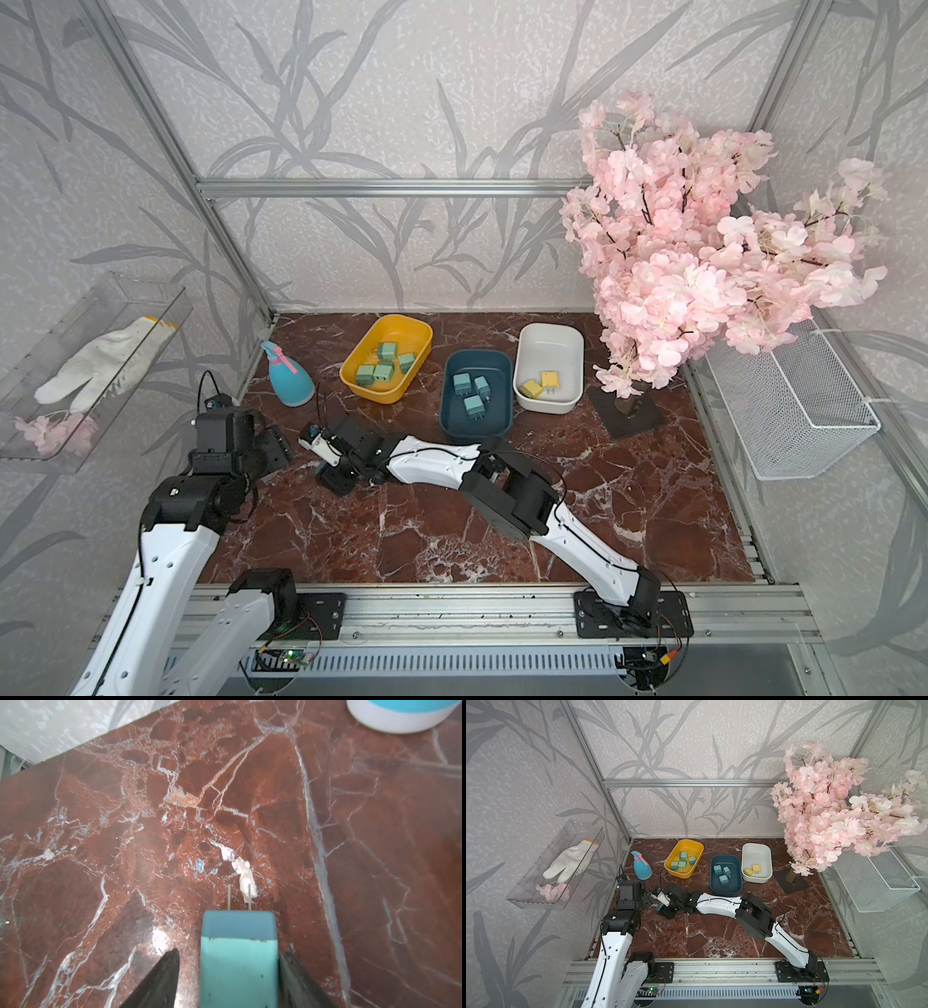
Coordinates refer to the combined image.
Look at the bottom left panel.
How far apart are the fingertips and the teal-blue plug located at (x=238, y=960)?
0.3 in, roughly.
